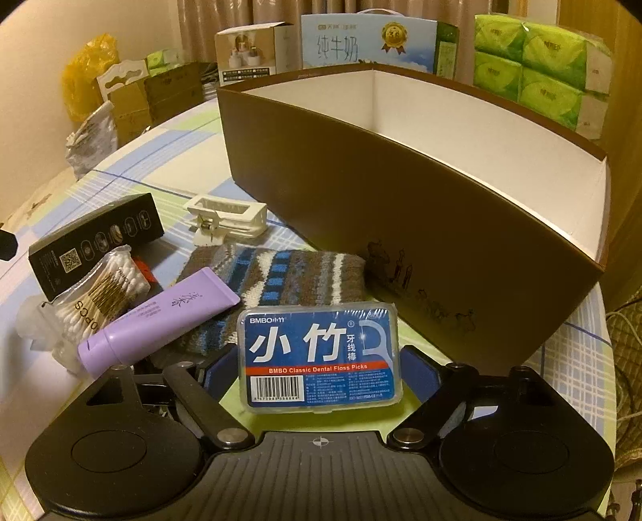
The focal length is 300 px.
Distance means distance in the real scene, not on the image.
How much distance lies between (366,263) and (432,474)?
162 millimetres

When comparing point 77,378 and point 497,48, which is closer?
point 77,378

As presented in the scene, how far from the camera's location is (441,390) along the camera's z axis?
0.252ft

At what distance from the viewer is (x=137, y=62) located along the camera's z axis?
104.6cm

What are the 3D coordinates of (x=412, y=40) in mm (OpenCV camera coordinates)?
(143, -369, 342)

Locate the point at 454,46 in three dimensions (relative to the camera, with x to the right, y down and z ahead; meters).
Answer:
(0.233, -0.403, 0.368)

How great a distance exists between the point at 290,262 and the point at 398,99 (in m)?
0.310

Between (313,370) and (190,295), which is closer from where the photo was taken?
(313,370)

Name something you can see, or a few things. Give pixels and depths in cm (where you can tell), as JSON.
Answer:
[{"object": "purple tube", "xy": [160, 316], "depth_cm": 16.3}, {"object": "striped sock", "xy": [280, 273], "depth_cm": 20.8}, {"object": "padded chair", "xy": [626, 360]}, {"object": "large open brown box", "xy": [401, 200], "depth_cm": 15.0}, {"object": "blue floss-pick box", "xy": [321, 353], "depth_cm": 14.6}, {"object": "black shaver box", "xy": [96, 237], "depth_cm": 19.3}]

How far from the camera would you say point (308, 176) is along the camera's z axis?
20.7cm

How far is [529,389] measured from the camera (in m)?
0.071

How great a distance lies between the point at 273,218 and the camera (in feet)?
0.955

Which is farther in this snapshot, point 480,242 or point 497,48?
point 497,48

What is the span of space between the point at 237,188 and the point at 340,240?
0.575ft

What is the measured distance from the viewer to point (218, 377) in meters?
0.107

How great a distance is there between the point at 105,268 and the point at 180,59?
1.500m

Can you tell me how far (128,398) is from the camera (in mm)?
63

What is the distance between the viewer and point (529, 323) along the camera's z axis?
117 mm
